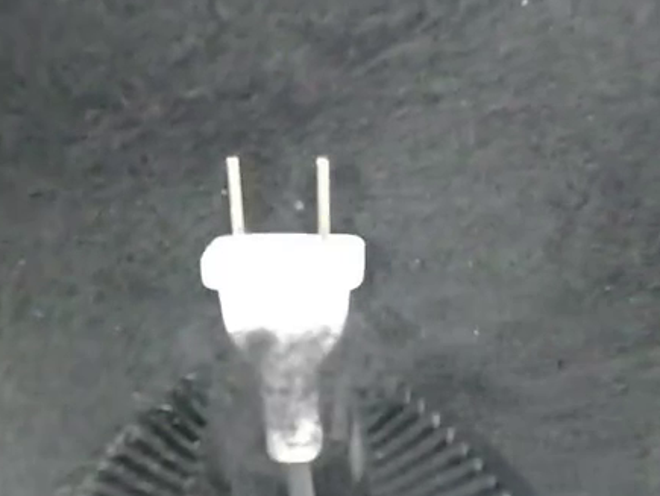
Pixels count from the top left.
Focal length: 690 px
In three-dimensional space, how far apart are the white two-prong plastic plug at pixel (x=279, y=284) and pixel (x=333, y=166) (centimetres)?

approx. 2.1 centimetres

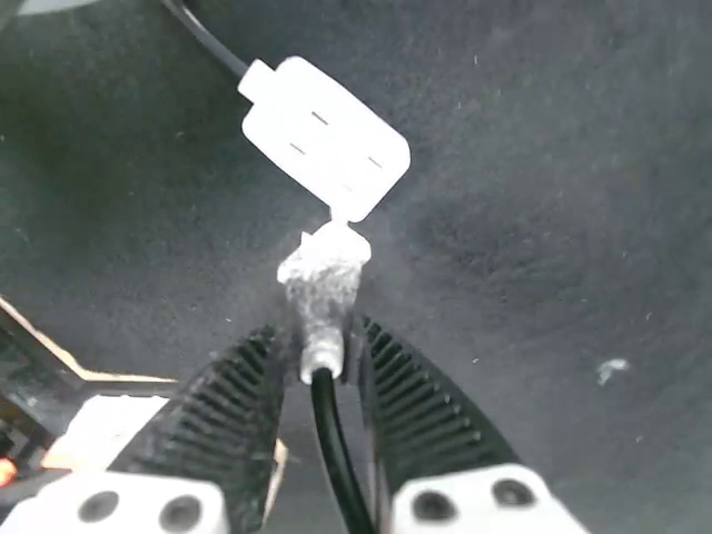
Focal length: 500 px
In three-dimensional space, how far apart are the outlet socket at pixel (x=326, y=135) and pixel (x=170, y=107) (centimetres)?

approx. 5.9 centimetres

